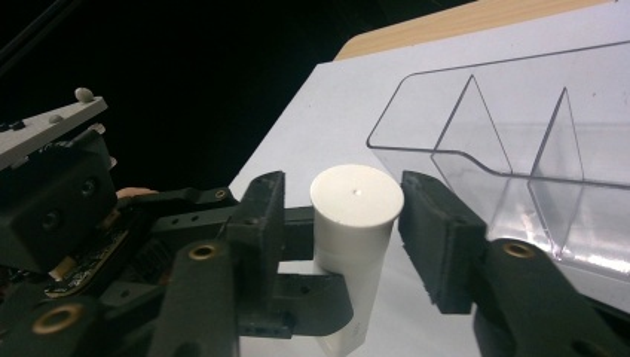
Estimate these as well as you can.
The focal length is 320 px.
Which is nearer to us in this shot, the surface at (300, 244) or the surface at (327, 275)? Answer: the surface at (327, 275)
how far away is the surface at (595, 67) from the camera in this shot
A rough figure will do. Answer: 14 centimetres
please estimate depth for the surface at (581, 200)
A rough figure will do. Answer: 13 centimetres
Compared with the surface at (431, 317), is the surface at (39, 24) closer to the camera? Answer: no
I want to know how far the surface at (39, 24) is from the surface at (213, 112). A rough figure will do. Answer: 45 centimetres
